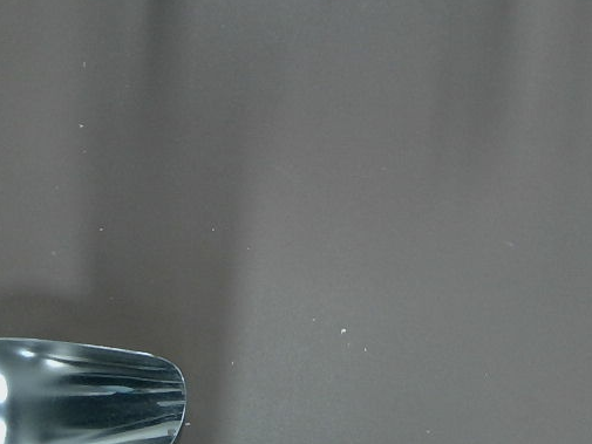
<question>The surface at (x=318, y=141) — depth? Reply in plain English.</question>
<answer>The surface at (x=318, y=141) has a depth from the camera of 0.320 meters.</answer>
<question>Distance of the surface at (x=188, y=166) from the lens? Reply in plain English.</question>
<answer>From the lens, the surface at (x=188, y=166) is about 0.324 meters away.</answer>
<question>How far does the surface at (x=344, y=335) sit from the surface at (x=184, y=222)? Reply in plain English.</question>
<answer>The Euclidean distance from the surface at (x=184, y=222) to the surface at (x=344, y=335) measures 0.118 meters.</answer>
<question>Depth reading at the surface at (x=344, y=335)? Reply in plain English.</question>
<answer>Along the camera's viewing axis, the surface at (x=344, y=335) is 0.327 meters out.</answer>
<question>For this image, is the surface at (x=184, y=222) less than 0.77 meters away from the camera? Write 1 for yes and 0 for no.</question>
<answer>1</answer>
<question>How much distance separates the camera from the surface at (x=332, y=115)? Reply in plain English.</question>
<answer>The depth at the surface at (x=332, y=115) is 0.318 meters.</answer>
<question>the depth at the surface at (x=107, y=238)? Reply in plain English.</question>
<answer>The distance between the lens and the surface at (x=107, y=238) is 0.329 meters.</answer>
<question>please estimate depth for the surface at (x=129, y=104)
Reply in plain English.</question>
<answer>The estimated depth of the surface at (x=129, y=104) from the camera is 0.323 meters.</answer>
